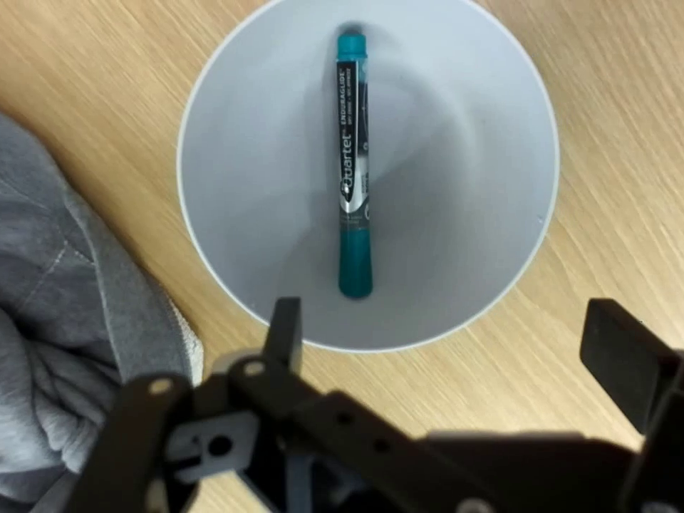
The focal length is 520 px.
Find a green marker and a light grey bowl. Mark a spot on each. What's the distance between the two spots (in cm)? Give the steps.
Green marker: pixel (355, 157), depth ≈ 26.8 cm
Light grey bowl: pixel (253, 164), depth ≈ 27.7 cm
Gap across the image ≈ 5.4 cm
Depth gap = 27.7 - 26.8 = 0.9 cm
Total distance = sqrt(gap across the image^2 + depth gap^2) = sqrt(5.4^2 + 0.9^2) = 5.5 cm
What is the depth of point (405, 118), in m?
0.276
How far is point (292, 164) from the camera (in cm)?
29.0
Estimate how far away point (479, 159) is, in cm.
26.9
